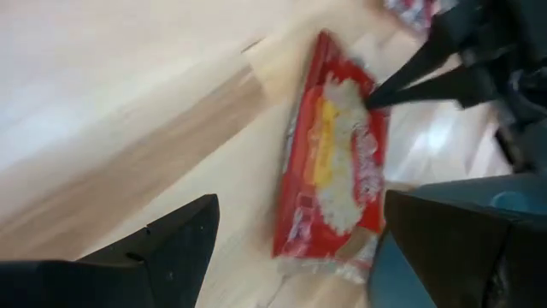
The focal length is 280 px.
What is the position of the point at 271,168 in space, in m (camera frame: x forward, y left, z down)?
(0.186, 0.003, 0.008)

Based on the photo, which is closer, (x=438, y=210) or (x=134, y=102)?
(x=438, y=210)

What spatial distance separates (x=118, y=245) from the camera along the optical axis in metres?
0.07

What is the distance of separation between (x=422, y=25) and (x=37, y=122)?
38.4 centimetres

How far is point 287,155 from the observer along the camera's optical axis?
194mm

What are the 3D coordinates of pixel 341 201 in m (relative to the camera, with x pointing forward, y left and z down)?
(0.210, -0.050, 0.034)

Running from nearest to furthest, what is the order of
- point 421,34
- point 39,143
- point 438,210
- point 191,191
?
point 438,210, point 39,143, point 191,191, point 421,34

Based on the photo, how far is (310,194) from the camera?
7.49 inches

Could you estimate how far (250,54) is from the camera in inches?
7.19

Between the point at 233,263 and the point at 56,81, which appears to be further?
the point at 233,263

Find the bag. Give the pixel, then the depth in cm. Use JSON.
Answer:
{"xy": [329, 172], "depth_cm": 20.4}

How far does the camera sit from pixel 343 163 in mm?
215

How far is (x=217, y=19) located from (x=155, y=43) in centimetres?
4.4

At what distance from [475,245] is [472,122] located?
0.51 m

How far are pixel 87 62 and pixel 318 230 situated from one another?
0.532 ft

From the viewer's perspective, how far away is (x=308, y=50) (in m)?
0.22

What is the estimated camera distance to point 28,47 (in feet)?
0.36

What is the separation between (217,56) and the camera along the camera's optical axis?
0.17m
